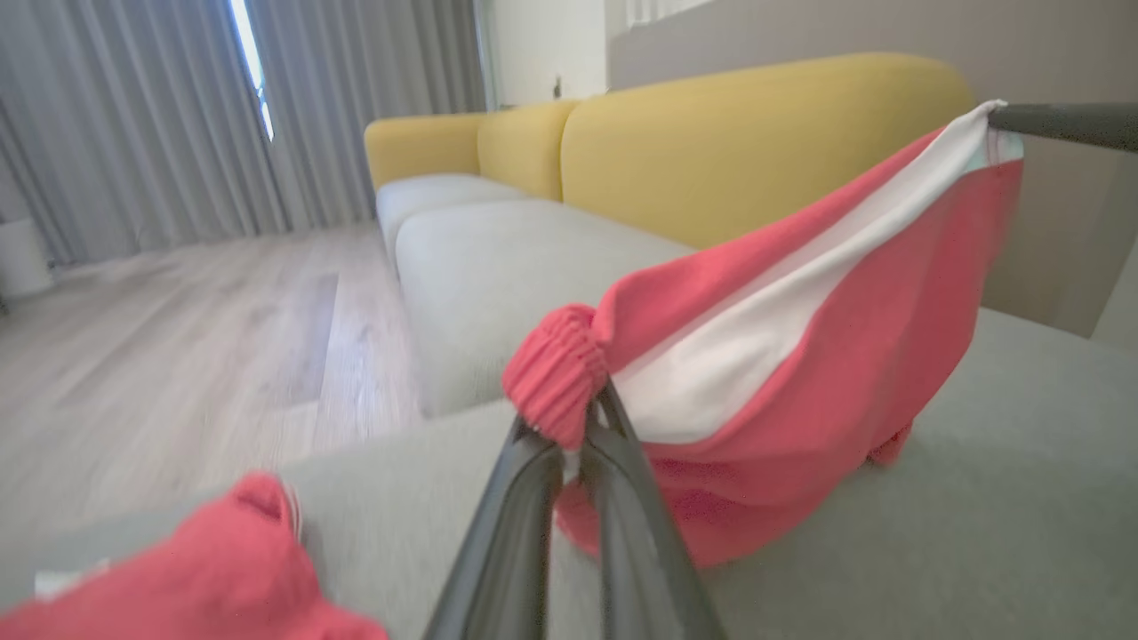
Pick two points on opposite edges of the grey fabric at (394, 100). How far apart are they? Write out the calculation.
Physical size ~ 142.0 cm
Edges: (272, 114), (482, 90)
Apparent size = sqrt((482 - 272)**2 + (114 - 90)**2) = 211 px
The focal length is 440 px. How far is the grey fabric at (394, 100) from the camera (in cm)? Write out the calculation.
Depth = focal length * physical size / apparent size = 440 * 142.0 / 211 = 296.1 cm
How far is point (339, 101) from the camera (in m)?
2.893
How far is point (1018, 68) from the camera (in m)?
0.635
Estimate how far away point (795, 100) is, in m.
0.696
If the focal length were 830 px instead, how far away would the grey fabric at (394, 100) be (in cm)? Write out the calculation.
Depth = focal length * physical size / apparent size = 830 * 142.0 / 211 = 558.6 cm
